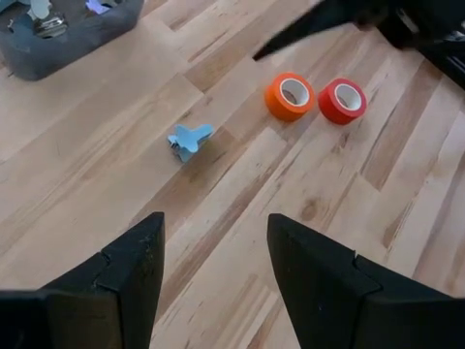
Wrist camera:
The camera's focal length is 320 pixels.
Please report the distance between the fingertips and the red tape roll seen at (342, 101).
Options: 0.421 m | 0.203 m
0.421 m

